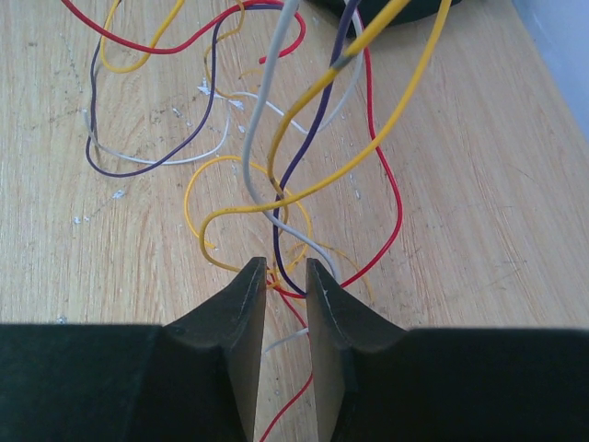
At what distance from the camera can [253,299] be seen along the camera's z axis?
0.345 ft

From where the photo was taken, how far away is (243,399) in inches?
3.56

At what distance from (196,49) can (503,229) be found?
13.39 inches

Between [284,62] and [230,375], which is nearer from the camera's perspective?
[230,375]

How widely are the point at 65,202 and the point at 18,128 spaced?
2.32 inches

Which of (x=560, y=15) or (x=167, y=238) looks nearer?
(x=167, y=238)

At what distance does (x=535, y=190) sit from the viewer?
41.2cm

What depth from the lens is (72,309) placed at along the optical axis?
204 millimetres

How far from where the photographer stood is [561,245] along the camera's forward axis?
0.393 metres

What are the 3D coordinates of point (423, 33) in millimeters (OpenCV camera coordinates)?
(159, -236, 446)

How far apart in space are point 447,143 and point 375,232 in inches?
6.08

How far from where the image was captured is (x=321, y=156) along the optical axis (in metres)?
0.313

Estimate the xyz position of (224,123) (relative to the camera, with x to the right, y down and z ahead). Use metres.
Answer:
(-0.058, -0.079, 0.288)

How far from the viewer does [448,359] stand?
0.032m

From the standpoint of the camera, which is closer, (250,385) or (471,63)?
(250,385)

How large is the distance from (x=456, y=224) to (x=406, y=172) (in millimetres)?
69

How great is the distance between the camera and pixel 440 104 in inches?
15.96
